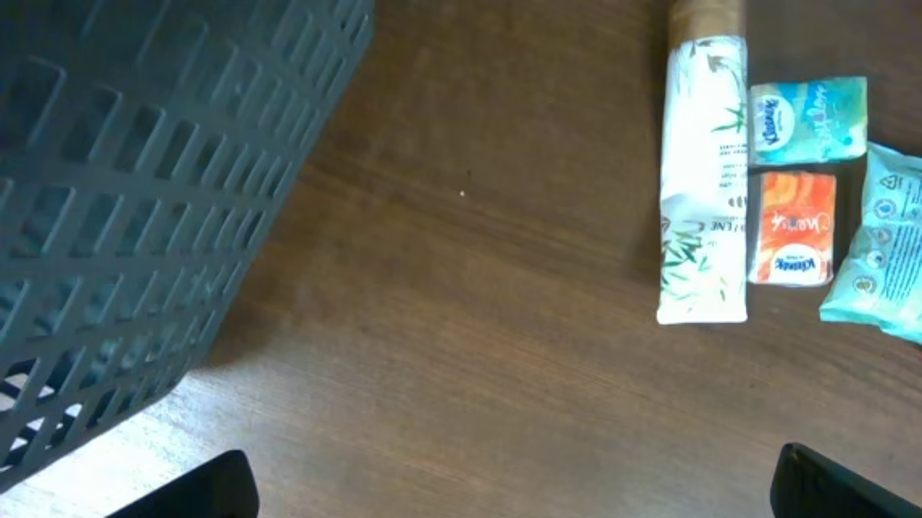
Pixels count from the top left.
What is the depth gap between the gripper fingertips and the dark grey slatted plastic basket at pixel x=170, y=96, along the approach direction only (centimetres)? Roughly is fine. 14
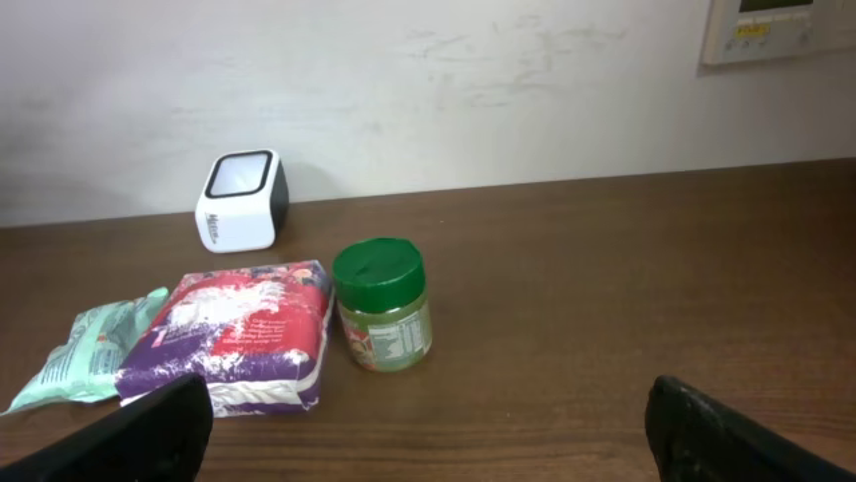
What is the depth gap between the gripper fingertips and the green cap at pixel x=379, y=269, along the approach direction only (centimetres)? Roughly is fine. 20
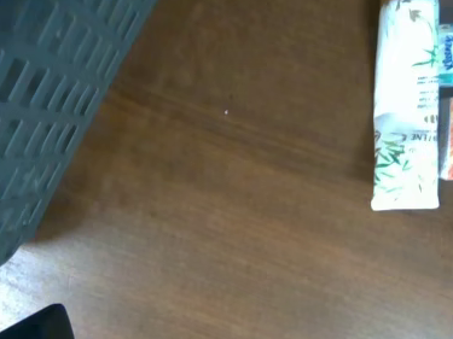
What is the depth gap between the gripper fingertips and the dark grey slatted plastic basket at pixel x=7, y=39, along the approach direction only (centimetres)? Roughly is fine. 14
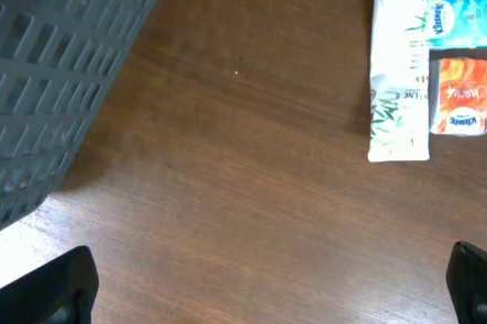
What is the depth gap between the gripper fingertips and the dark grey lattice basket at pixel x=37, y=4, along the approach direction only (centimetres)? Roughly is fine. 14
